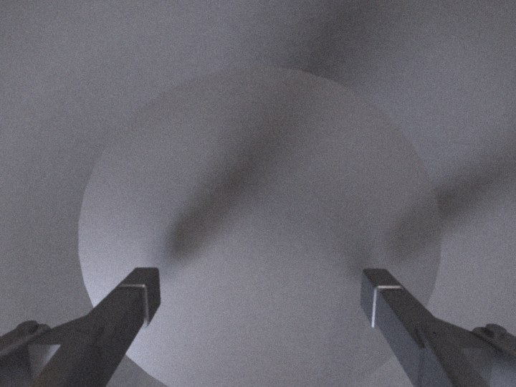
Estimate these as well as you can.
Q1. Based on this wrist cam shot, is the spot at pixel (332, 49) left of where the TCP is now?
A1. no

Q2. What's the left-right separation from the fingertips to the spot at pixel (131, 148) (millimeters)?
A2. left: 49

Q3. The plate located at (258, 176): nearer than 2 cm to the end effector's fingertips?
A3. no

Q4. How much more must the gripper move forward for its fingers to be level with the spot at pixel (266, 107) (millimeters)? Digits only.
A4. 8

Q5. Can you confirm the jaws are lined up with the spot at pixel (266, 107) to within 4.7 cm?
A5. no

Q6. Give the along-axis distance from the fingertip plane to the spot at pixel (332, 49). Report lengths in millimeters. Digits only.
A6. 5

